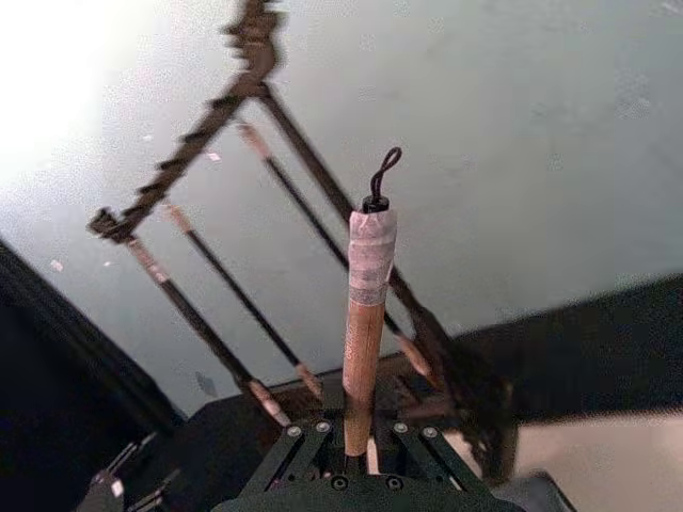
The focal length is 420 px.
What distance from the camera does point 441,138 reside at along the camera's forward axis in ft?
1.328

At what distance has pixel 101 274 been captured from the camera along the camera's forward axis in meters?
0.859

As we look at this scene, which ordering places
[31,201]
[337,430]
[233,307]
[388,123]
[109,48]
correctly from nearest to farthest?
[337,430] < [388,123] < [109,48] < [233,307] < [31,201]

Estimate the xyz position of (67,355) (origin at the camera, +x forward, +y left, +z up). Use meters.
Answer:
(0.963, 0.627, -0.230)

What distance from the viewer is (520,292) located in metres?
0.454

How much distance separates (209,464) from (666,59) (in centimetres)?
75.2

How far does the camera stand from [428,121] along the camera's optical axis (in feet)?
1.316

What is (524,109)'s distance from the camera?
1.179 ft

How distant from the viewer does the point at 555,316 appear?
431 mm

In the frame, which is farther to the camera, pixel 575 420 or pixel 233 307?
pixel 233 307

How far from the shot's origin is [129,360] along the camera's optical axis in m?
1.019

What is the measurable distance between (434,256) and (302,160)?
252mm

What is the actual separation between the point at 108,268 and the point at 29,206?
209 millimetres

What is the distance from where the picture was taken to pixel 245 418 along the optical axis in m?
0.728

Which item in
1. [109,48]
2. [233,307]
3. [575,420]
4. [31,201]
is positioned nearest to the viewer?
[575,420]

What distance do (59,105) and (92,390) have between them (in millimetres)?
657

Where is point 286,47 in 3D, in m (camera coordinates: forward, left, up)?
(0.425, 0.053, 0.213)

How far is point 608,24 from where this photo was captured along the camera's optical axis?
305mm

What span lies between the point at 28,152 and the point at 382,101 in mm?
684

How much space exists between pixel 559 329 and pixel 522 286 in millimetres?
59

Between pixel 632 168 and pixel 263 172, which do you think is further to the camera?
pixel 263 172

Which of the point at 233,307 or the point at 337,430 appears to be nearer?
the point at 337,430

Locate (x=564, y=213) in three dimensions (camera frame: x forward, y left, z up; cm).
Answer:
(39.1, -21.0, 4.0)
